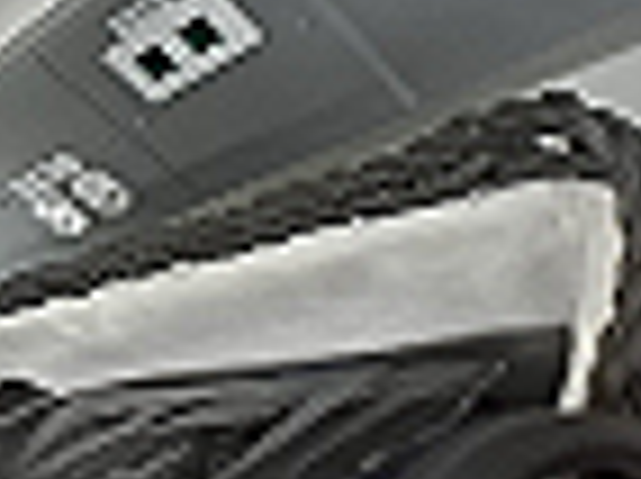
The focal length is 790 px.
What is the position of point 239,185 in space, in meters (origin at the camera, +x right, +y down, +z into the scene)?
(-0.041, -0.027, 0.394)

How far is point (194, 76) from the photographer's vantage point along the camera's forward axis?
0.341 m

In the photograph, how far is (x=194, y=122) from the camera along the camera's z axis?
0.364 m

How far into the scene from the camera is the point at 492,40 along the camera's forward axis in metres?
0.308

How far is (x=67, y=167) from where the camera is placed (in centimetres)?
40.8

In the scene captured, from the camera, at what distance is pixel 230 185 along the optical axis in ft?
1.295

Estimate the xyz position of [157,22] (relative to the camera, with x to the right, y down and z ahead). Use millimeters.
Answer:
(-68, -91, 320)

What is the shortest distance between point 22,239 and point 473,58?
0.980ft

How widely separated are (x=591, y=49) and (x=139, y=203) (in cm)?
23.2

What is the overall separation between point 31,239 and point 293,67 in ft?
0.756

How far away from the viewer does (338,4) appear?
0.991ft

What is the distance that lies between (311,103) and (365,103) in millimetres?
23

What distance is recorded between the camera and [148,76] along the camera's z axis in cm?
34.6

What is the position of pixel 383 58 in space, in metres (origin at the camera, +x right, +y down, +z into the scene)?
(0.025, -0.073, 0.320)

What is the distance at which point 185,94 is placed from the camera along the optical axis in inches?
13.79

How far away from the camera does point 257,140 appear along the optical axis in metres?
0.366
